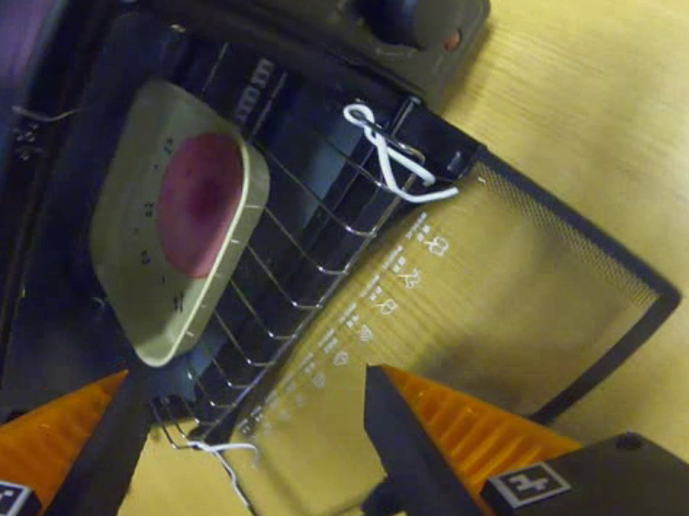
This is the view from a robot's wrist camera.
Operator: So how far is the pale green plate near (160, 286) from the spot at pixel (511, 389)? (Unit: cm) Just the number.
Robot: 18.9
Operator: Tell me how far into the scene the spot at pixel (489, 234) sits, measured from the camera. (Unit: cm) Just the number.
Robot: 21.8
Operator: Tell me the distance between the camera and the spot at pixel (630, 142). (Unit: cm) Just the number.
Robot: 17.5
Operator: If you measured straight from the spot at pixel (448, 425) to the spot at pixel (164, 513) with a ruler, what would you get? (Unit: cm) Just the number.
Robot: 43.8
